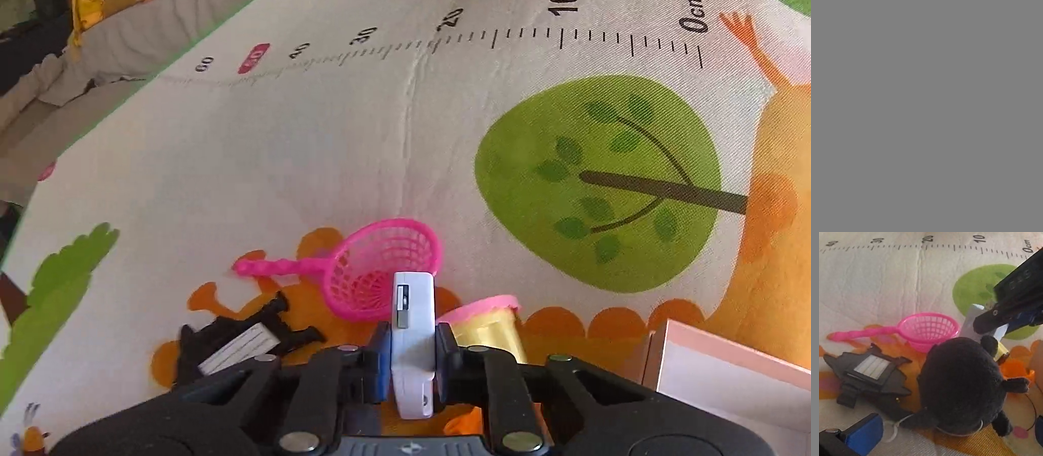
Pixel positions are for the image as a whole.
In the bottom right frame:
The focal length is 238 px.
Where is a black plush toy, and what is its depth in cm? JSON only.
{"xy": [962, 384], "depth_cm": 17.4}
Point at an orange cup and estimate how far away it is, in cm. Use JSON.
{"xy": [1016, 370], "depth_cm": 28.3}
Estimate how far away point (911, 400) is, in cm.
21.7
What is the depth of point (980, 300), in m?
0.382
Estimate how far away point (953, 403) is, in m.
0.172
